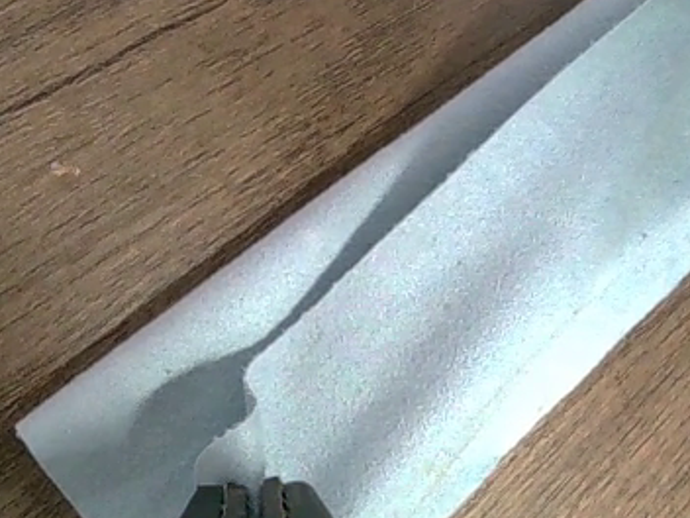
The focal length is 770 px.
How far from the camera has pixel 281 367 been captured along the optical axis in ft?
0.37

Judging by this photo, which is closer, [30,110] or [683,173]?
[30,110]

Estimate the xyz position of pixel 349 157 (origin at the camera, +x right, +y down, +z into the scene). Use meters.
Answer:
(0.001, -0.016, 0.125)

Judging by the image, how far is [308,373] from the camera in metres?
0.12

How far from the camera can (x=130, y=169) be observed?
109 millimetres

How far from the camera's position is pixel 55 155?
0.344 feet

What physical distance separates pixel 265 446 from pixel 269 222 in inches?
1.33

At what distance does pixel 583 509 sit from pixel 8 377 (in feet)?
0.33

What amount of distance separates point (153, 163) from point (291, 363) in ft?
0.12

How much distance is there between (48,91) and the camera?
105 mm

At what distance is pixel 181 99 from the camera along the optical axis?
113 mm

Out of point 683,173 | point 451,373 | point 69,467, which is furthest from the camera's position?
point 683,173

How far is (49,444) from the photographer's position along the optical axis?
3.94 inches

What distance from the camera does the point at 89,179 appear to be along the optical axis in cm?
10.7

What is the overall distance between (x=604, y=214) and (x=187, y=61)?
0.08 m

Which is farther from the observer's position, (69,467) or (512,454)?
(512,454)

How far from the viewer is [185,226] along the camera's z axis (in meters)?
0.11

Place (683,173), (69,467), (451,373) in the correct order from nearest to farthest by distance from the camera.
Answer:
(69,467) < (451,373) < (683,173)

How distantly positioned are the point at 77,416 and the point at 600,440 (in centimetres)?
9.3

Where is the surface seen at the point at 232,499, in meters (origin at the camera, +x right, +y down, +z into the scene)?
(-0.013, 0.027, 0.085)

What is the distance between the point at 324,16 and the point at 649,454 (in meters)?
0.10

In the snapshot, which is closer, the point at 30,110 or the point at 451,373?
the point at 30,110

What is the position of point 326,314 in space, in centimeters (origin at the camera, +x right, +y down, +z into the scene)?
(-0.3, 0.8, 11.7)
